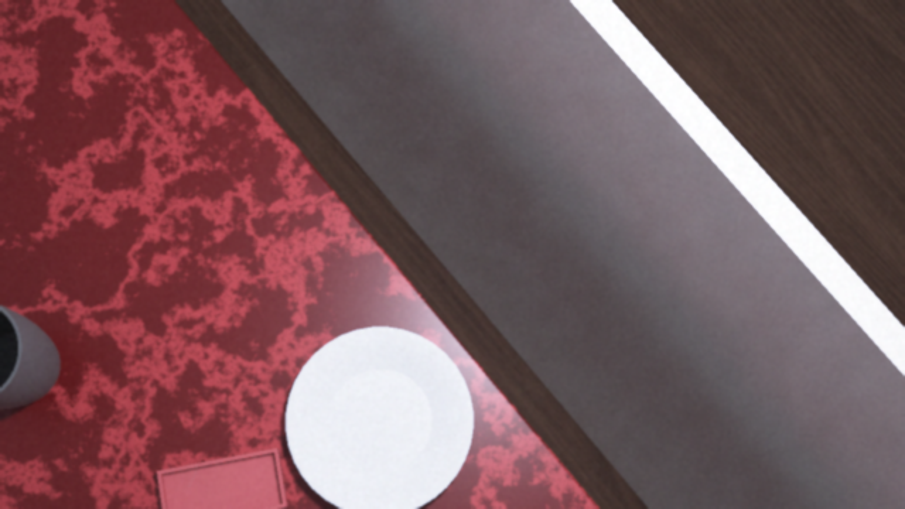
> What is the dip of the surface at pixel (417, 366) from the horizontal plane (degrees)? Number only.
28
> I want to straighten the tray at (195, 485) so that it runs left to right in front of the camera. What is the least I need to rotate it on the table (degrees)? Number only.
11
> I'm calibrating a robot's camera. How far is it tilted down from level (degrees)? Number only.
79
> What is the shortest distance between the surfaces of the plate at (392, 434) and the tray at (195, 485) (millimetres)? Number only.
15
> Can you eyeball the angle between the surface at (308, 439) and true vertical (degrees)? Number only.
62
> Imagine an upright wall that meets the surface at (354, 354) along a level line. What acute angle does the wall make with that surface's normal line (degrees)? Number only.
28
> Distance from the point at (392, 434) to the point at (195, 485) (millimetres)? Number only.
171
